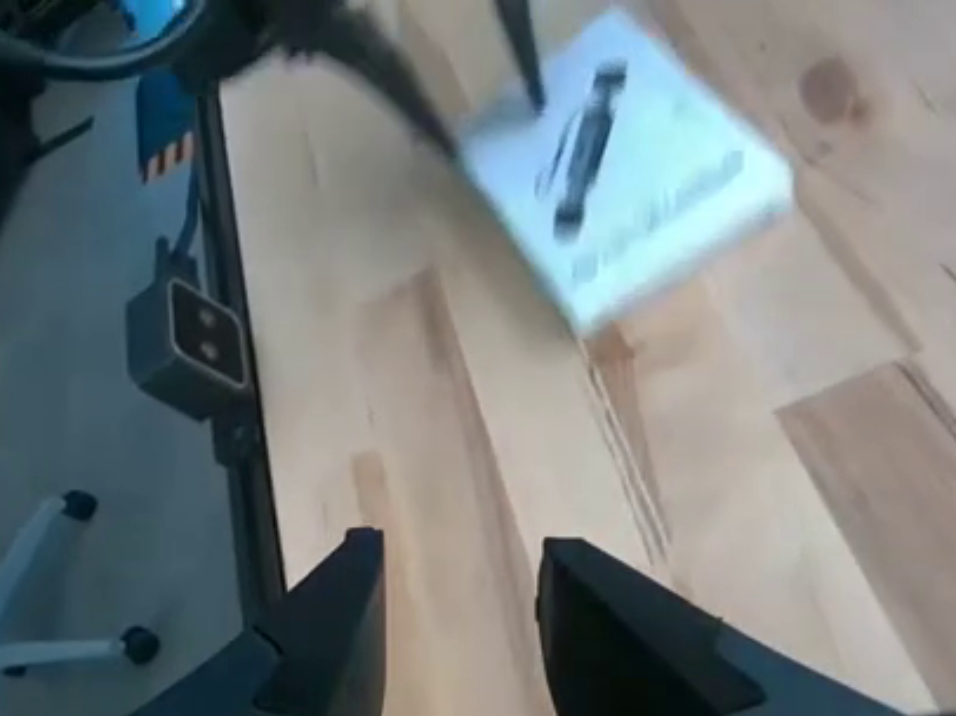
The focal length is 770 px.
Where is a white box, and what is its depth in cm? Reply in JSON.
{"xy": [691, 187], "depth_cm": 26.1}
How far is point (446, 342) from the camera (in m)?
0.30
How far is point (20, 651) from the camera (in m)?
1.44
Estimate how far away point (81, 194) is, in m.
2.24
